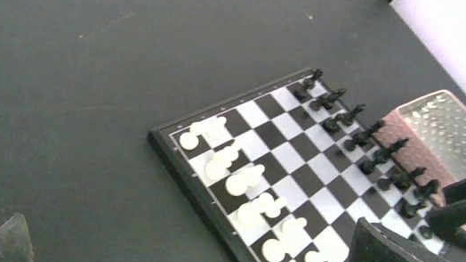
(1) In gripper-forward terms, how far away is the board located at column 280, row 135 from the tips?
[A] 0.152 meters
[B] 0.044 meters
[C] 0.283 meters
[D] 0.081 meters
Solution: C
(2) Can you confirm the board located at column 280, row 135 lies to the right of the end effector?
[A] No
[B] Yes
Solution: B
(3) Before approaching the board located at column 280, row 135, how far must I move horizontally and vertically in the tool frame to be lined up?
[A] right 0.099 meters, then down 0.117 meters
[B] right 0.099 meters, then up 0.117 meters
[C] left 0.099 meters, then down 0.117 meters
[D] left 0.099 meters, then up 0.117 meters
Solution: A
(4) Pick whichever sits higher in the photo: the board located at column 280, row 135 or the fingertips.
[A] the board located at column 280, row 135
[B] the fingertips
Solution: A
